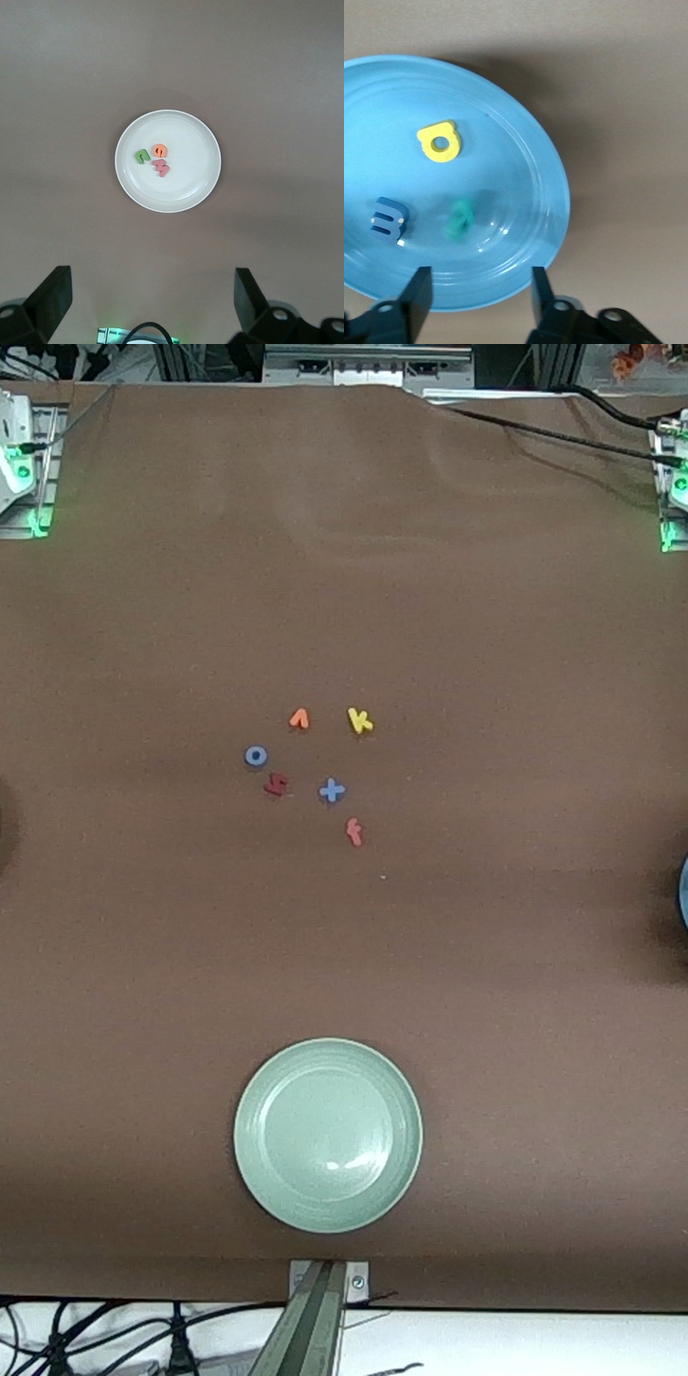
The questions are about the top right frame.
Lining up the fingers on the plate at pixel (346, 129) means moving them 8.6 cm left and 9.0 cm up.
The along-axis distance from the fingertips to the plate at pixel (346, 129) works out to 1.9 cm.
